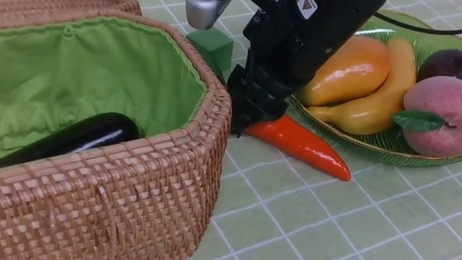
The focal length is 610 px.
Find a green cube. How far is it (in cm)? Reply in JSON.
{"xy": [211, 42], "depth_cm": 61.5}
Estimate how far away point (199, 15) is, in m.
0.45
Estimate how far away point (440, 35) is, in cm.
68.5
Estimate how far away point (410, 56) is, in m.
0.64
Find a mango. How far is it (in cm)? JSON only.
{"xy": [352, 74], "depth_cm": 58.6}
